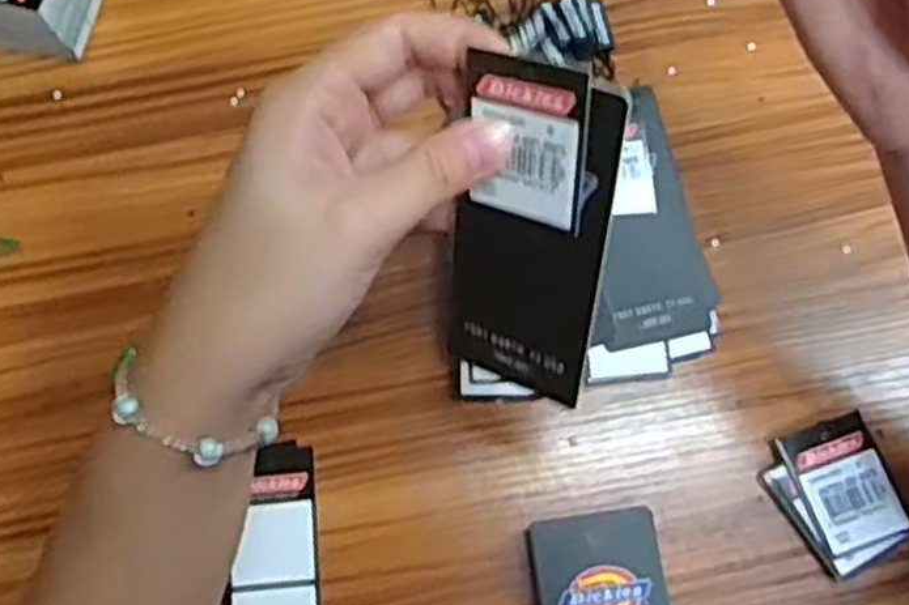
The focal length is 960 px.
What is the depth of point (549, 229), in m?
0.282
